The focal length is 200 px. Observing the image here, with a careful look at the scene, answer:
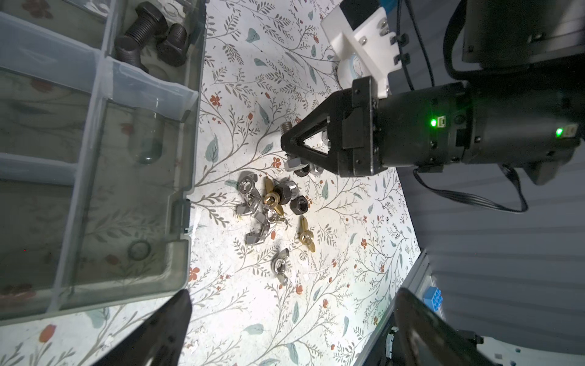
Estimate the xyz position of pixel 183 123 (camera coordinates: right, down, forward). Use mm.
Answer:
(-114, -58, 214)

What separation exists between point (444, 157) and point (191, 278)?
23.7cm

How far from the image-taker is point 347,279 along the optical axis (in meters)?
0.350

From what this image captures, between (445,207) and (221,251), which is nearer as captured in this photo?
(221,251)

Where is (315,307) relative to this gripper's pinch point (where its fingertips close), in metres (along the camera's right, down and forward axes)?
(0.033, 0.113, 0.197)

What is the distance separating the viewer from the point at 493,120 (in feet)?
0.419

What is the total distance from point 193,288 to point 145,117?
15.9 cm

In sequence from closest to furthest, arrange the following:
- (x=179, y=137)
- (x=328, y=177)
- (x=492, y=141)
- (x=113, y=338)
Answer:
(x=492, y=141) → (x=113, y=338) → (x=179, y=137) → (x=328, y=177)

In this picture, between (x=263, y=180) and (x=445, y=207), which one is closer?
(x=263, y=180)

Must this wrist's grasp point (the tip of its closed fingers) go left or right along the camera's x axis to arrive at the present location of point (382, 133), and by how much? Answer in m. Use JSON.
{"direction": "right", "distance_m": 0.071}

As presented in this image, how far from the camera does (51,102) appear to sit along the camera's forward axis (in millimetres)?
157

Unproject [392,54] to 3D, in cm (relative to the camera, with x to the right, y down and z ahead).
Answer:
(8.6, -10.3, 17.6)

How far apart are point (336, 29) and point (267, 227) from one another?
0.197 meters

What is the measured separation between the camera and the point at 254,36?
0.312 meters

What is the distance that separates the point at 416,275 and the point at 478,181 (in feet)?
0.850

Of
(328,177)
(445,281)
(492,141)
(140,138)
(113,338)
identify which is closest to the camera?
(492,141)

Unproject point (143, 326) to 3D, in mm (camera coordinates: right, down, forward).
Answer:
(-51, 46, 70)

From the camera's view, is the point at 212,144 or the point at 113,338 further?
the point at 212,144

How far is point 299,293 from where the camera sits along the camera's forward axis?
279 millimetres

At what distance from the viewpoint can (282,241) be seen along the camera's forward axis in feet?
0.905

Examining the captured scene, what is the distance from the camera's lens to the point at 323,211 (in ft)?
1.120

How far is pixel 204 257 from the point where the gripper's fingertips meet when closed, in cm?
14.6

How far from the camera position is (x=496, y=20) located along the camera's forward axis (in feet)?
0.364

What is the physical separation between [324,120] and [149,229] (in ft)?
0.607

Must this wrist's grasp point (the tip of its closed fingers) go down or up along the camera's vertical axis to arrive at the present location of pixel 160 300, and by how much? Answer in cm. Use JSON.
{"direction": "down", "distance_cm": 4.4}

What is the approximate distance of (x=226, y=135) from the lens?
0.251m

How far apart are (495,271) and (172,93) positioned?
2.408 feet
